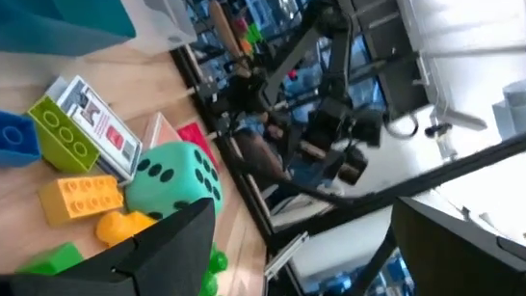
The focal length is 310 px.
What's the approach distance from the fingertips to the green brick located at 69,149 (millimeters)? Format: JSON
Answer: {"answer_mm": 147}
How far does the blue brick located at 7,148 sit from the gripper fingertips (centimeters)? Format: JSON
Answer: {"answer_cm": 21.7}
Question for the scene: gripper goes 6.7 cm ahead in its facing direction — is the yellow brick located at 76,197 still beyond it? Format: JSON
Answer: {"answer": true}
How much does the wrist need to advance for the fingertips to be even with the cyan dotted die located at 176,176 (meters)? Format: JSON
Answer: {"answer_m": 0.194}
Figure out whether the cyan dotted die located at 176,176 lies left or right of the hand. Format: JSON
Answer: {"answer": "left"}
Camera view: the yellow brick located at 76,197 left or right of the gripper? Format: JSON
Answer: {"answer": "left"}
